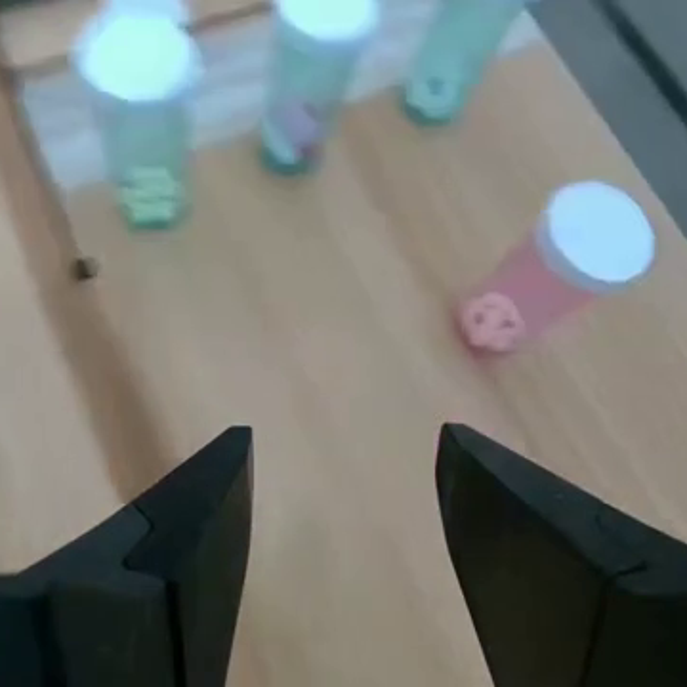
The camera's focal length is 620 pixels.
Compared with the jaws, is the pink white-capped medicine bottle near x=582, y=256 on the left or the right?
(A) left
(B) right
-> B
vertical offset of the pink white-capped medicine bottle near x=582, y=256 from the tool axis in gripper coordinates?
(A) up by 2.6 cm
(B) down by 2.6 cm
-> A
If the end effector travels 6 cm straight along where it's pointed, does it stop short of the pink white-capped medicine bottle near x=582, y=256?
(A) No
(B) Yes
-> A
